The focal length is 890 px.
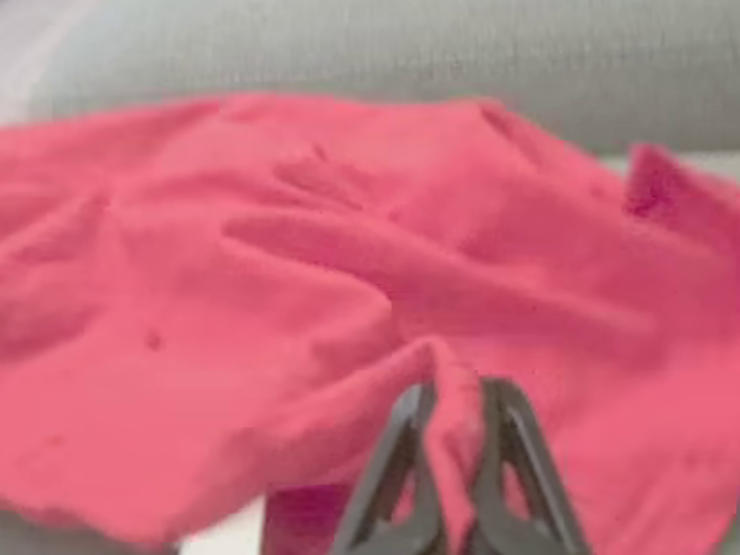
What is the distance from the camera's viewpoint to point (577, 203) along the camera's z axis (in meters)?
0.197

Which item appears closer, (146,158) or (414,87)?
(146,158)

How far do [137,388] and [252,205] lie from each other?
0.057 meters

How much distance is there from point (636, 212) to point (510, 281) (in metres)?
0.034

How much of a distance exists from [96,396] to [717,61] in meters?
0.357

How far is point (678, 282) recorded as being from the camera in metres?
0.187

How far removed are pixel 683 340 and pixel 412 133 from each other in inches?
3.63

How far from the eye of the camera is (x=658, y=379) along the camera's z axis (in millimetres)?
183

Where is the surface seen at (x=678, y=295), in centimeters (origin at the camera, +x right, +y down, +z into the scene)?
(6.7, 0.4, 18.7)

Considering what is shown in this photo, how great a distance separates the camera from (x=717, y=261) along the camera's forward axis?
18.7cm

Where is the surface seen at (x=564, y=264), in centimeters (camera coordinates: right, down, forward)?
(4.4, -0.3, 19.7)

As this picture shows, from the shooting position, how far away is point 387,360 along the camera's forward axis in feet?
0.534

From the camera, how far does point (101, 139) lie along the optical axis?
0.929 feet

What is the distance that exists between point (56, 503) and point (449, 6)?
385mm

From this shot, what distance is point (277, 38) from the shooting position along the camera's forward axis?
527mm

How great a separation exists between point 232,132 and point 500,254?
9.9 centimetres

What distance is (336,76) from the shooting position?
50.2 cm

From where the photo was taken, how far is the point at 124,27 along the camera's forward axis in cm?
58.6

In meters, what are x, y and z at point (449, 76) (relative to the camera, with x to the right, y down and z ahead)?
(0.043, -0.107, 0.479)
